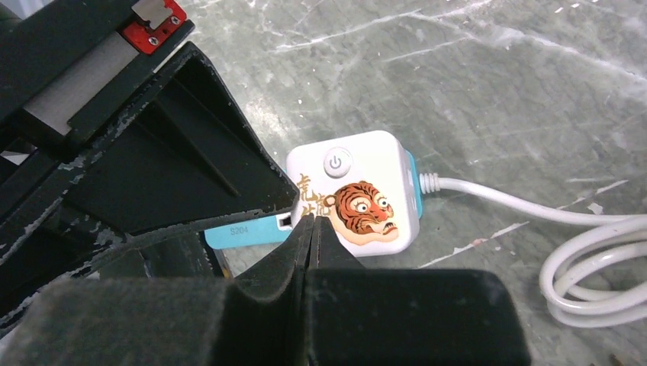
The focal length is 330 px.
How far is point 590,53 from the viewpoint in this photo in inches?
7.89

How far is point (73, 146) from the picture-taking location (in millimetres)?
76

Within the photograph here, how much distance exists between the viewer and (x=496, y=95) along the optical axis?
216 mm

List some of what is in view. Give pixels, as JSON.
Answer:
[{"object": "white cable", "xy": [534, 210]}]

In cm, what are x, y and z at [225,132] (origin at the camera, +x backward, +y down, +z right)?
(-12.8, -1.9, -4.0)

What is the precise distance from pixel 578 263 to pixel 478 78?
0.130m

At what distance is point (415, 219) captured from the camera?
0.517ft

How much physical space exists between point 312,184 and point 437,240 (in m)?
0.115

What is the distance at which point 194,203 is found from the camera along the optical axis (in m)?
0.116

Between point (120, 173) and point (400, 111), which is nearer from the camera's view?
point (120, 173)

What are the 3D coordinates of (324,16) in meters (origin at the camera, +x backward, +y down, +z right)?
(-0.252, -0.126, -0.004)

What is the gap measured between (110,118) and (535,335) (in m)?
0.253

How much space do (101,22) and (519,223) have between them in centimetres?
23.1

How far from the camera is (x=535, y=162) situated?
209 millimetres

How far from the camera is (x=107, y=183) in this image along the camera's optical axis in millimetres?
96

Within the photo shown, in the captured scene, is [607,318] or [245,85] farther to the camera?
[245,85]

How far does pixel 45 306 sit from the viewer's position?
0.031 metres

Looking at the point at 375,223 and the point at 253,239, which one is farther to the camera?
the point at 253,239
